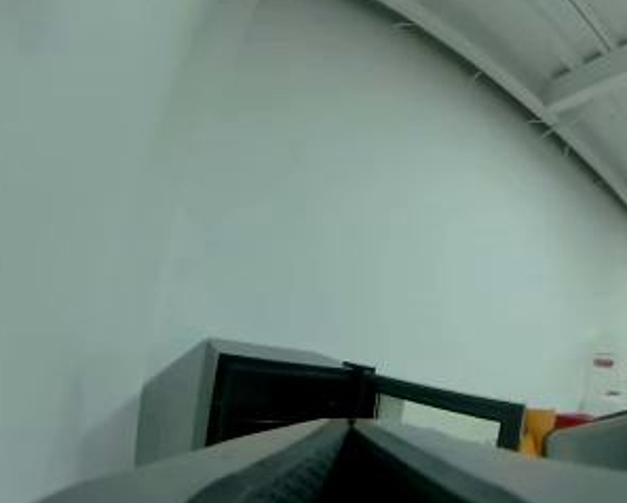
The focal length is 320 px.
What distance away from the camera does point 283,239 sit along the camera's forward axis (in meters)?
1.148

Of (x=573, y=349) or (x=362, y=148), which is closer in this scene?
(x=362, y=148)

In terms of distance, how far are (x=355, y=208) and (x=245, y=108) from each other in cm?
58.6

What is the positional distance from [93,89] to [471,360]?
171.6cm

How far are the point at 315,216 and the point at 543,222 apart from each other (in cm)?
172.0

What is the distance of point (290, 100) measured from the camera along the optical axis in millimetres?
1253

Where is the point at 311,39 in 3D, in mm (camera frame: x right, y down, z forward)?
(-25, -1005, 1352)

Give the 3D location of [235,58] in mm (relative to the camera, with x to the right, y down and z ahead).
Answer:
(-327, -784, 1177)

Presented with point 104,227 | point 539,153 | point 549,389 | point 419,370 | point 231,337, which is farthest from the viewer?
point 539,153

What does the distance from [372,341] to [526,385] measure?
117.3 centimetres

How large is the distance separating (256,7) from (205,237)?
1090 mm

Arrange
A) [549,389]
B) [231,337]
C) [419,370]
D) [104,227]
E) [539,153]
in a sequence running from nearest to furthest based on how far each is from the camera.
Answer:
1. [104,227]
2. [231,337]
3. [419,370]
4. [549,389]
5. [539,153]

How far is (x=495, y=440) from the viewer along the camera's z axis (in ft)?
1.596

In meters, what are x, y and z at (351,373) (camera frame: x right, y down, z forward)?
(0.093, 0.307, 0.765)

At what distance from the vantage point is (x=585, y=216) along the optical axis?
2193mm

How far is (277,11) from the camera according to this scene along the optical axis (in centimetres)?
130.4

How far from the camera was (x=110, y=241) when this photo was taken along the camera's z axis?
81.1cm

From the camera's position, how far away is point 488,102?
186.3 centimetres

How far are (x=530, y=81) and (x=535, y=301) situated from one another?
61.65 inches

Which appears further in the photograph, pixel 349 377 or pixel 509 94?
pixel 509 94

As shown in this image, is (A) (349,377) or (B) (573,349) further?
(B) (573,349)

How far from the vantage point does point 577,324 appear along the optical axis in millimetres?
1901

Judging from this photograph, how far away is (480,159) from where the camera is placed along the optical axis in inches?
67.24
